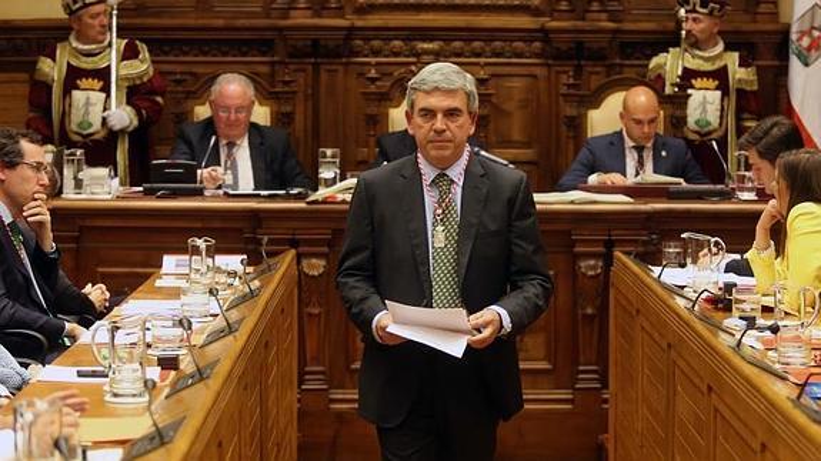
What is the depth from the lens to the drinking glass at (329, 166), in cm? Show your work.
Edge pixels: (329, 148), (329, 186)
Physical size across the view ≈ 19.7 cm
Size in pixels = 186 - 148 = 38 px
Focal length ≈ 1460 px
Distance = focal length × physical size / size in pixels = 1460 × 19.7 / 38 = 756.9 cm
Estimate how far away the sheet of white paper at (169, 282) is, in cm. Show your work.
Edge pixels: (154, 282), (188, 282)
Physical size across the view ≈ 12.5 cm
Size in pixels = 188 - 154 = 34 px
Distance = focal length × physical size / size in pixels = 1460 × 12.5 / 34 = 536.8 cm
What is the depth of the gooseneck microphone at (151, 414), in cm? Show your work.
Edge pixels: (148, 378), (159, 446)
Physical size across the view ≈ 14.8 cm
Size in pixels = √((159 - 148)² + (446 - 378)²) = 69 px
Distance = focal length × physical size / size in pixels = 1460 × 14.8 / 69 = 313.2 cm
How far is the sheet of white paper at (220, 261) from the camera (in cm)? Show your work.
Edge pixels: (161, 264), (240, 264)
Physical size across the view ≈ 31.2 cm
Size in pixels = 240 - 161 = 79 px
Distance = focal length × physical size / size in pixels = 1460 × 31.2 / 79 = 576.6 cm
